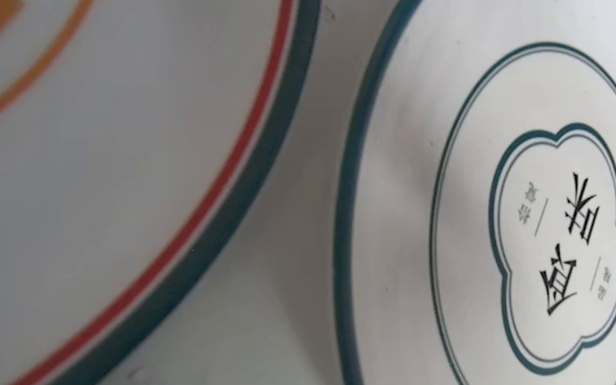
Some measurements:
How far into the scene is the spot at column 604, row 304, counting from the camera? Tell me briefly.

Estimated at 6.2 inches.

What's the distance from my viewpoint to the spot at column 412, row 67? Answer in a sentence.

Its depth is about 4.5 inches.

Find which of the spot at column 175, row 268 and the spot at column 401, row 368 lies farther from the camera. Answer in a sentence.

That's the spot at column 401, row 368.

